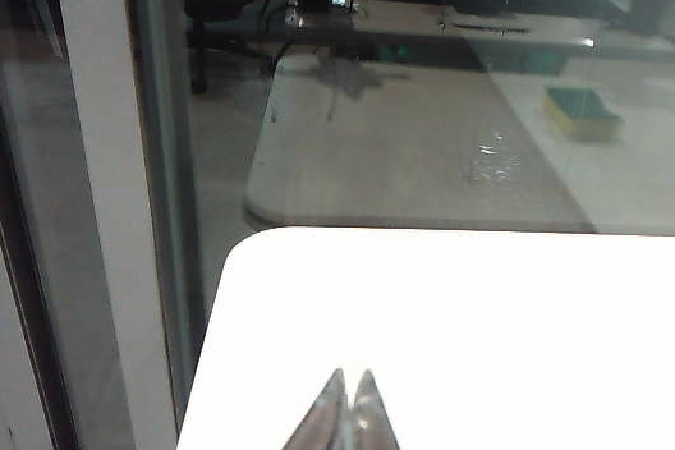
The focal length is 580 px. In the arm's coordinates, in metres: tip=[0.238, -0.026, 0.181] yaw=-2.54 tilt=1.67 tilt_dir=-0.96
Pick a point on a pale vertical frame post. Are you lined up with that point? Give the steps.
Pale vertical frame post: at (110, 145)
Spot straight below the gripper: below the image
Gap right in the image ≈ -0.178 m
Gap up in the image ≈ 0.270 m
Image right, in the arm's axes = (cos(yaw), sin(yaw)) = (cos(-2.54), sin(-2.54)) = (-0.824, -0.566)
Image up, in the arm's axes = (-sin(yaw), cos(yaw)) = (0.566, -0.824)
Move = gap right × image right + gap up × image up = -0.178 × (-0.824, -0.566) + 0.270 × (0.566, -0.824) = (0.299, -0.122) m
Goal = tip + move = (0.238, -0.026) + (0.299, -0.122) = (0.537, -0.148) m
Length of the move = √(0.299² + (-0.122)²) = 0.323 m
Lined up (within 0.02 m)? 0.323 ≥ 0.02, so no
